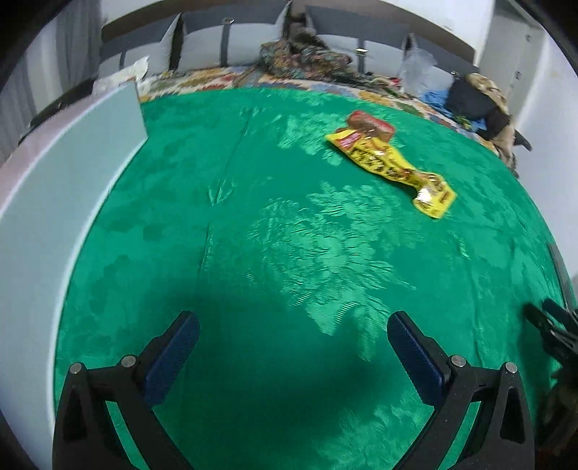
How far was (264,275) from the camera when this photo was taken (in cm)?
15.3

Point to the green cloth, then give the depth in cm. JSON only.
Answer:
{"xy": [289, 235], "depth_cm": 17.4}

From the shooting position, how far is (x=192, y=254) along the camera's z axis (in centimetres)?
15.7

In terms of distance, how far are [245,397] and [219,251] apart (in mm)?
104

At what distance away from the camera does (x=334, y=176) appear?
0.22m

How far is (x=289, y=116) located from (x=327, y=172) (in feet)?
0.48

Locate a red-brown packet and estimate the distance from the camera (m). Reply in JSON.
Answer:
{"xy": [372, 125], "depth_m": 0.297}

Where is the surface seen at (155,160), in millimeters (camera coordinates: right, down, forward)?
(-166, -108, 221)

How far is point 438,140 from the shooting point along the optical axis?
34.2cm

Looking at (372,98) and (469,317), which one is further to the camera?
(372,98)

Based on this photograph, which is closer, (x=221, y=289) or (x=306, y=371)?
(x=306, y=371)

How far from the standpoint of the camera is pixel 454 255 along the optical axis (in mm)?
178

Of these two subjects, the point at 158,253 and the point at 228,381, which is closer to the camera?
the point at 228,381

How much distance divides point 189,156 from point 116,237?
0.12m

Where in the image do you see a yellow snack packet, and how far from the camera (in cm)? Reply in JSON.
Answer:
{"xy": [394, 165], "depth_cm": 22.6}

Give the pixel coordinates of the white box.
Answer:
(54, 203)

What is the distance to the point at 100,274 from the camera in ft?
0.45

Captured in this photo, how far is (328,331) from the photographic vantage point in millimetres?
135

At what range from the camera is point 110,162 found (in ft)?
0.58

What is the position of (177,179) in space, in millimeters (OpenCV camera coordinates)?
(-118, -71, 202)
